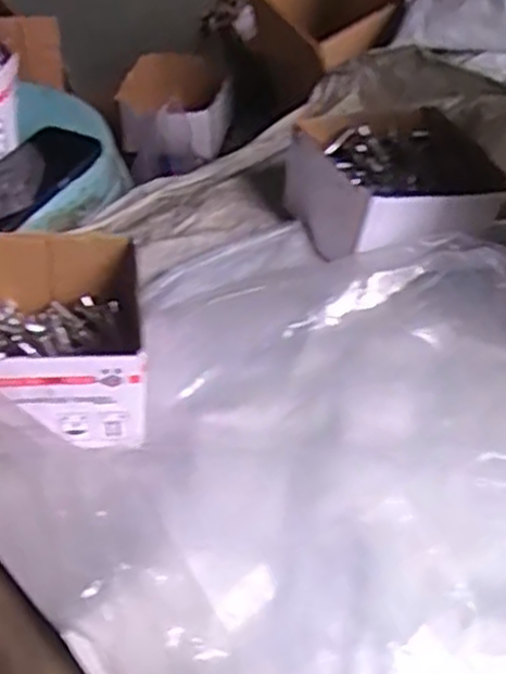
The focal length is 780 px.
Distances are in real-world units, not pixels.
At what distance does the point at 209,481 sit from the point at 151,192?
425 mm

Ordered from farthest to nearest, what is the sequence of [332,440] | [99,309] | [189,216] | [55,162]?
[55,162]
[189,216]
[99,309]
[332,440]

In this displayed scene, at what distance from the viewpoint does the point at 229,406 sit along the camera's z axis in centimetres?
53.9

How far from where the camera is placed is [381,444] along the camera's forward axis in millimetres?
534

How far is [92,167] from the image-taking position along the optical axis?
80.8 cm

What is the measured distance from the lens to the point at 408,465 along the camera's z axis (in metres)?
0.528

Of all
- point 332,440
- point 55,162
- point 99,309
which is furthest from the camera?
point 55,162

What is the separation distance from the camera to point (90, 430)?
0.521 meters

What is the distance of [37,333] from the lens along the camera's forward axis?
59.4 cm

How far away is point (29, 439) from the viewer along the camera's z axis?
51.9 cm

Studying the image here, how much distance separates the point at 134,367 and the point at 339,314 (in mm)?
162

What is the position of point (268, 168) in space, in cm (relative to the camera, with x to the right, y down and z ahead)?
(1.4, -16.4, 83.5)

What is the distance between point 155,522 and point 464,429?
22.6cm

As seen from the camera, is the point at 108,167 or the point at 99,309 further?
the point at 108,167

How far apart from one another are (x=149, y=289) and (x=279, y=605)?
0.310 metres

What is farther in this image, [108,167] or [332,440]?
[108,167]

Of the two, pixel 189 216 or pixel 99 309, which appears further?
pixel 189 216

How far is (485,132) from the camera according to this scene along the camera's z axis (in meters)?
0.792

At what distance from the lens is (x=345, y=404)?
547mm

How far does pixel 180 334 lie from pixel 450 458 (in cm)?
21.6

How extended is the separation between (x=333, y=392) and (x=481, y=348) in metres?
0.111

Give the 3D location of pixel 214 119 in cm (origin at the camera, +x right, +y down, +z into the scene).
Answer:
(-5.7, -29.4, 116.3)

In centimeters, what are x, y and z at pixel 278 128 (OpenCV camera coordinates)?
(2.7, -23.0, 95.5)
